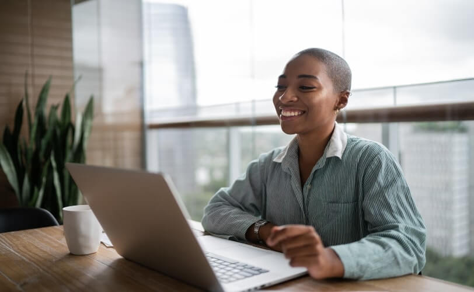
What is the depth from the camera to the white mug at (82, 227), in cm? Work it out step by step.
Opposite edges: (82, 204), (82, 255)
Physical span parallel to the image plane: about 14.1 cm
Apparent span = 255 - 204 = 51 px
Focal length: about 440 px
Depth = focal length * physical span / apparent span = 440 * 14.1 / 51 = 121.6 cm
